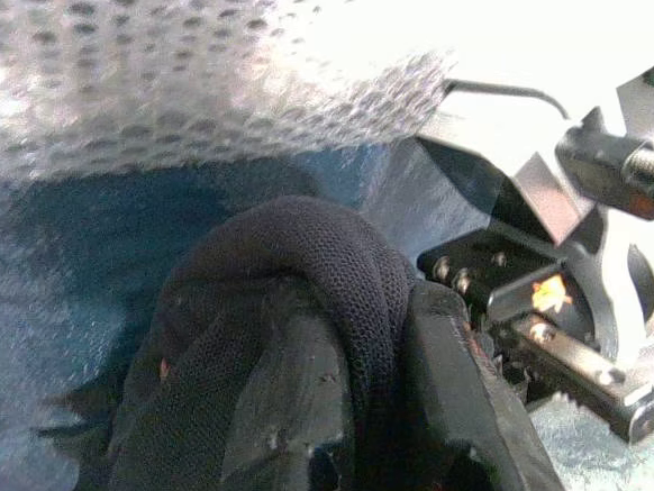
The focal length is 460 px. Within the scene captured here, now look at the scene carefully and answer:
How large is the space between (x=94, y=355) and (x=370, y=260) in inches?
7.80

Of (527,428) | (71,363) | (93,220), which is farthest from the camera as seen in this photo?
(71,363)

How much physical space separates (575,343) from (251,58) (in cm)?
10.6

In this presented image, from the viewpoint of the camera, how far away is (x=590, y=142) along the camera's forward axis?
10.0cm

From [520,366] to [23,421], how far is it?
257 millimetres

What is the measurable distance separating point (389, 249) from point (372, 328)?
0.02 meters

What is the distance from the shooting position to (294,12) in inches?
4.15

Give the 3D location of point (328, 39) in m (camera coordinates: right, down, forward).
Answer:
(0.000, -0.052, 0.116)

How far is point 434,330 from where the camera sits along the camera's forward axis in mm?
71

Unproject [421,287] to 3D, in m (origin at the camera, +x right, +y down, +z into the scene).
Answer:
(0.018, 0.008, 0.085)

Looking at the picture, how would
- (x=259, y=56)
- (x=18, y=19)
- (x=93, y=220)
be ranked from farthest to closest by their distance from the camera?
(x=93, y=220)
(x=259, y=56)
(x=18, y=19)

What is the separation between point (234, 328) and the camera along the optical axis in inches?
3.67

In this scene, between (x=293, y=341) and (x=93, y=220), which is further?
(x=93, y=220)

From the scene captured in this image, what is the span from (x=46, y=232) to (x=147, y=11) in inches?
3.51

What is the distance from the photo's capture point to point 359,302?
0.07 metres

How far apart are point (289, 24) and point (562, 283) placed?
0.10 metres

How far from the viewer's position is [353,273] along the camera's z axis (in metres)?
0.07

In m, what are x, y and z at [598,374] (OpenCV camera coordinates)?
(0.062, 0.029, 0.104)

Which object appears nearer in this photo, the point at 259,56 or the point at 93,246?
the point at 259,56

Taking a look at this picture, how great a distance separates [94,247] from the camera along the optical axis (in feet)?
0.54

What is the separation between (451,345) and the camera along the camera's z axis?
6.8 centimetres

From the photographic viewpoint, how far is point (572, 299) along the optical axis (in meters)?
0.13

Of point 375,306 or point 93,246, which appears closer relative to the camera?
point 375,306
